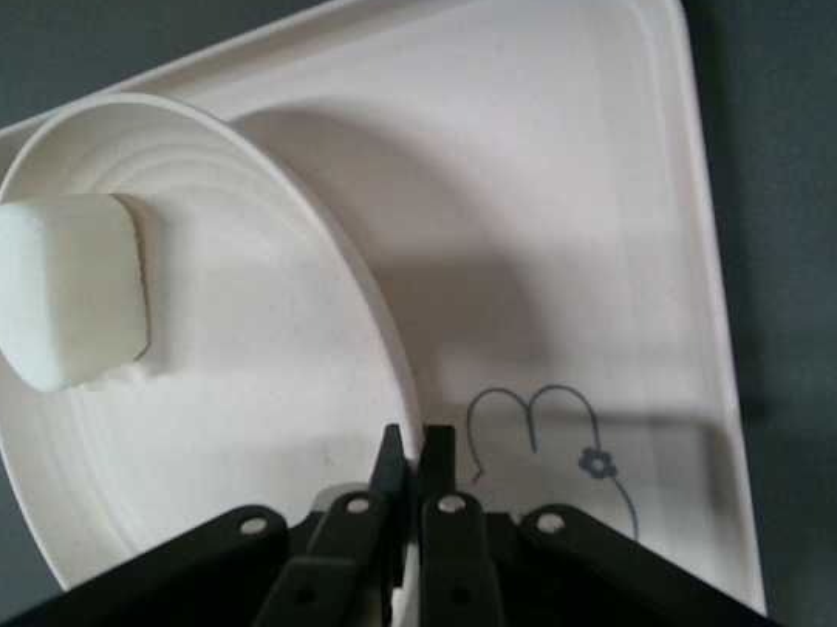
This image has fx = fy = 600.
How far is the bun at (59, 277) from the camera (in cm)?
18.4
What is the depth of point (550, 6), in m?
0.158
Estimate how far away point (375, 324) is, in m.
0.154
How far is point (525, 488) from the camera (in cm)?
18.0
